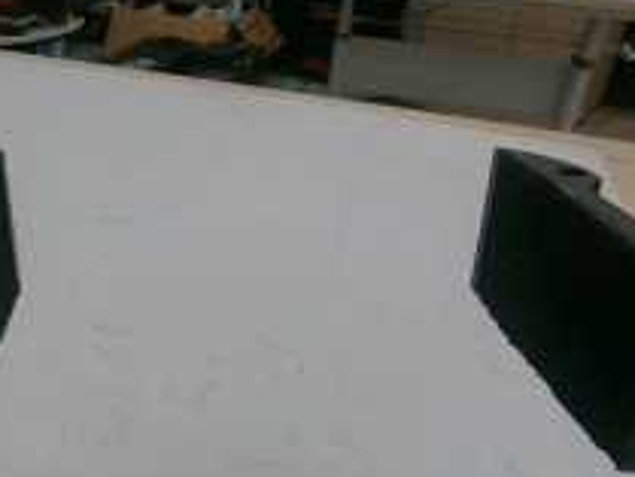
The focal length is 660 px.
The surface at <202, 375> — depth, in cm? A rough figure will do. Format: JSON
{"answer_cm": 19}
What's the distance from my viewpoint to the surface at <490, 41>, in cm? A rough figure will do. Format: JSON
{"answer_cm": 243}
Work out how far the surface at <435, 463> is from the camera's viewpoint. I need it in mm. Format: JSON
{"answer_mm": 180}
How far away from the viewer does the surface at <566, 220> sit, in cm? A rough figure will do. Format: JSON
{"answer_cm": 10}
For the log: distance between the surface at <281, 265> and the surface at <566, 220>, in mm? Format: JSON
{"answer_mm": 161}
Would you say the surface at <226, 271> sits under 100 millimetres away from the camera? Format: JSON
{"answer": false}
